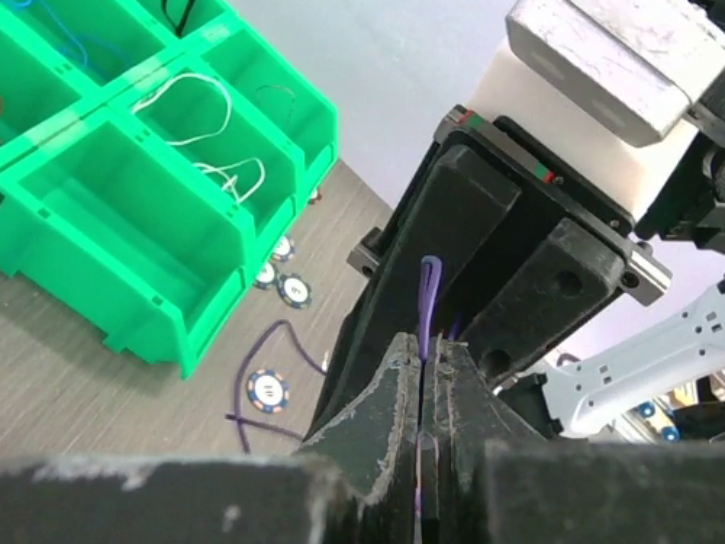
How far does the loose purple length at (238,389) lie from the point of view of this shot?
55.0 cm
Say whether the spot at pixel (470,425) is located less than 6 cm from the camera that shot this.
no
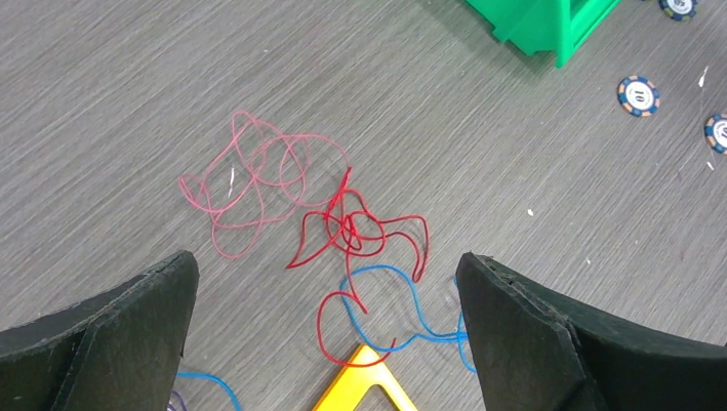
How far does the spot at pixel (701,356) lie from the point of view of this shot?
5.9 cm
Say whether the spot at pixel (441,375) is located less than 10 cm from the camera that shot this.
no
